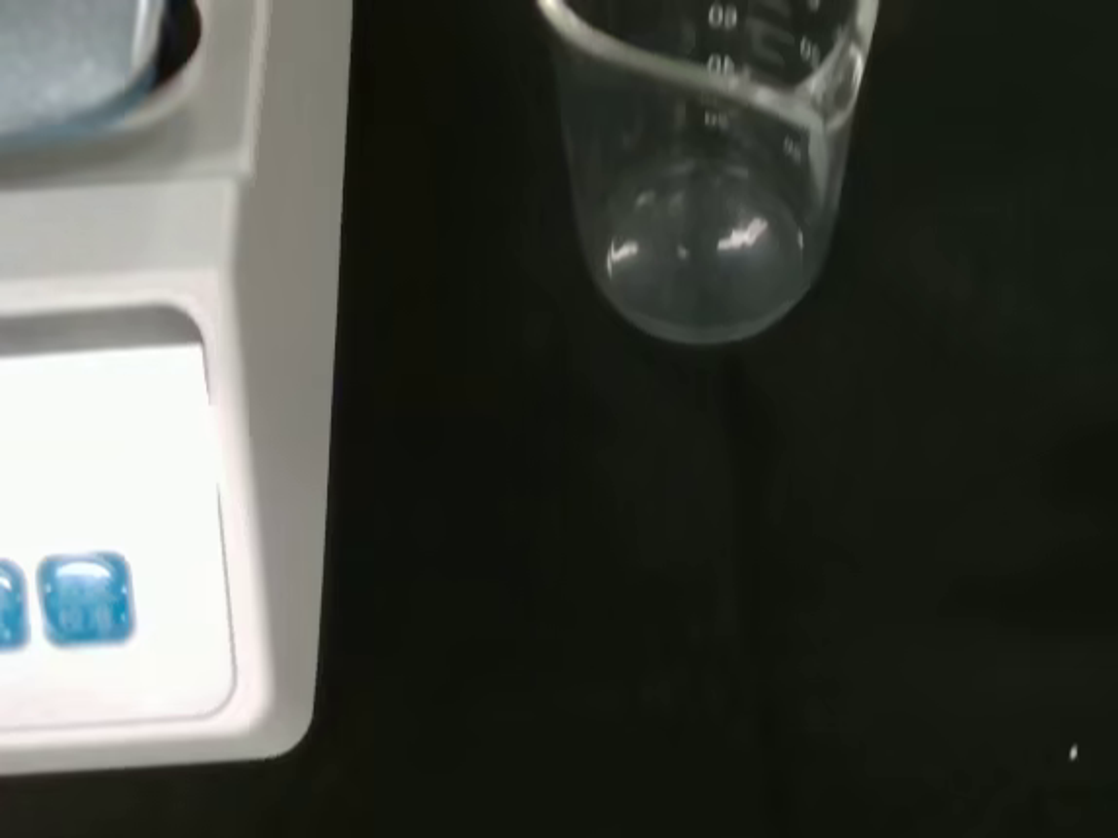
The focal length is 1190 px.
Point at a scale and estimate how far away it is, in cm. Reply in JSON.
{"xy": [170, 228], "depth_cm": 18.0}
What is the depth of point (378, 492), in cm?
22.3
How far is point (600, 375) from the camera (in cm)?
23.2
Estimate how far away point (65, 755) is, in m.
0.18
